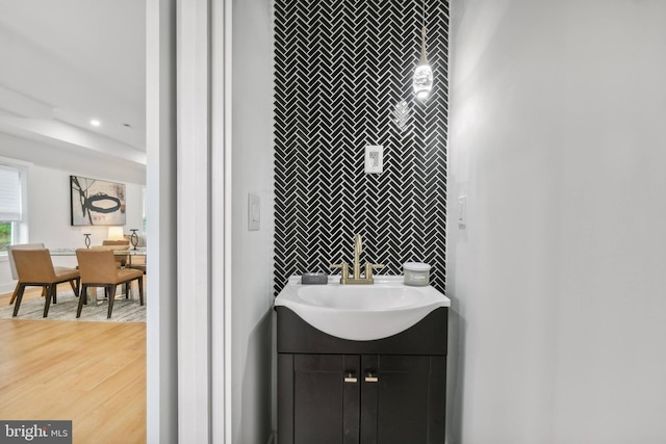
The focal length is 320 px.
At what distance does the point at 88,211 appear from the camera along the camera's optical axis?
6148 mm

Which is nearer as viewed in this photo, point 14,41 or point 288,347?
point 288,347

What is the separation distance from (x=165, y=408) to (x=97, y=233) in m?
7.13

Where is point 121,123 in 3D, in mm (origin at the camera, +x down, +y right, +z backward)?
(-1540, -3299, -4914)

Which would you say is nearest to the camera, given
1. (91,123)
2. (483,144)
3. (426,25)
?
(483,144)

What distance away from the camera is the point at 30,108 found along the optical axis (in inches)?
156

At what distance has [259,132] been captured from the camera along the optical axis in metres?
1.39

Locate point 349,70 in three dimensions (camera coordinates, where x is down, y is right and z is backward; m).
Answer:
(-0.79, 0.08, -1.65)

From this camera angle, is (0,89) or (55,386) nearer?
(55,386)

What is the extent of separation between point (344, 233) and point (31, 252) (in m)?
3.89

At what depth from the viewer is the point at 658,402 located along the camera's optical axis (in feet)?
1.83

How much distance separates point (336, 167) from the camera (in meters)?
1.66

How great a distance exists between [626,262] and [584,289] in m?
0.13

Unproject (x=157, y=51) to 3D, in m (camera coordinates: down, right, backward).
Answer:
(-0.42, -0.43, -0.77)

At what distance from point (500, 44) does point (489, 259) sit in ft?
2.55

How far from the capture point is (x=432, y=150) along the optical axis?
1644mm

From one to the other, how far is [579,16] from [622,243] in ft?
1.80

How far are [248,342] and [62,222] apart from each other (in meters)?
6.28

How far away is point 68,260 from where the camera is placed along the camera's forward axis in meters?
5.89

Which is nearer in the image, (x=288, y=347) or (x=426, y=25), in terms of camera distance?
(x=288, y=347)

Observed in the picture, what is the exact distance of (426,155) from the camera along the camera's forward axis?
5.40 ft

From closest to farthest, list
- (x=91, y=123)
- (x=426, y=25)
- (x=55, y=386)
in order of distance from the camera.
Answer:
(x=426, y=25)
(x=55, y=386)
(x=91, y=123)

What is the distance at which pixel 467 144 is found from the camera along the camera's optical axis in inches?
54.9
